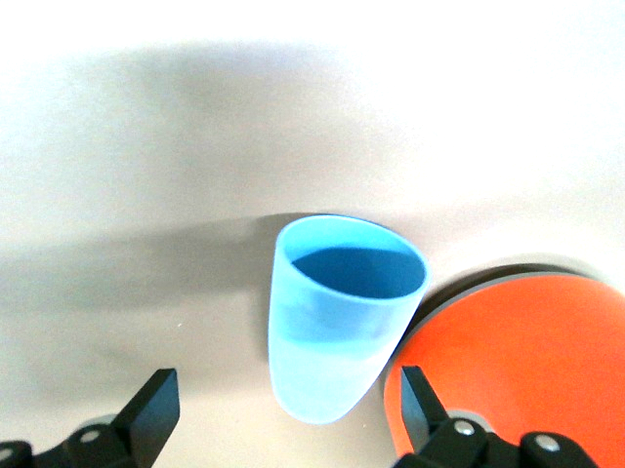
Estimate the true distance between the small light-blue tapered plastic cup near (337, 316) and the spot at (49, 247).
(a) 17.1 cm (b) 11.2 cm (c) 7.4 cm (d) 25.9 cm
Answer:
a
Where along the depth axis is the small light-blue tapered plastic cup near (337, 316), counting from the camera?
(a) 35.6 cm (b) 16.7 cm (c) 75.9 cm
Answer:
b
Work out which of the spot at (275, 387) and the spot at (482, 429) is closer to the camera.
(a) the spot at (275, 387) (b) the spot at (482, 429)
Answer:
b
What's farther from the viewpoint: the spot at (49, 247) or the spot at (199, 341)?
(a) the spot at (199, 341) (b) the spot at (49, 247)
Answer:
a
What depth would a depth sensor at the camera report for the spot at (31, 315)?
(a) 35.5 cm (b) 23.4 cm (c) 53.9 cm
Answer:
b
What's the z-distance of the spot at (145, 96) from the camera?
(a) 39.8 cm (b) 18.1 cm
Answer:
b
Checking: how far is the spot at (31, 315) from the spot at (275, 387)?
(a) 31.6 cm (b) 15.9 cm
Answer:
b
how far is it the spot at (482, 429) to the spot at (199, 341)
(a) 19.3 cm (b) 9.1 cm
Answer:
a
